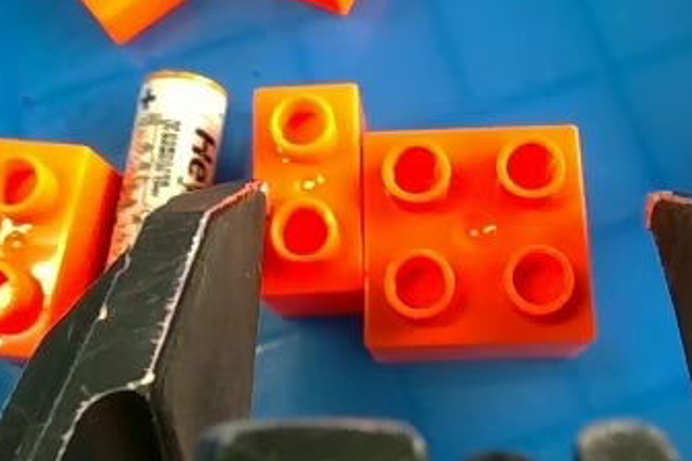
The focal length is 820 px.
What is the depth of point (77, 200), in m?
0.114
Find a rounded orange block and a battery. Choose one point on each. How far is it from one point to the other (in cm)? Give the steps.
Rounded orange block: pixel (31, 252), depth ≈ 11.1 cm
Battery: pixel (182, 103), depth ≈ 12.4 cm
Difference across the image ≈ 2.8 cm
Depth difference = 12.4 - 11.1 = 1.3 cm
Distance = sqrt(difference across the image^2 + depth difference^2) = sqrt(2.8^2 + 1.3^2) = 3.1 cm
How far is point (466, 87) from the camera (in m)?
0.137
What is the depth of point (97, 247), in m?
0.121
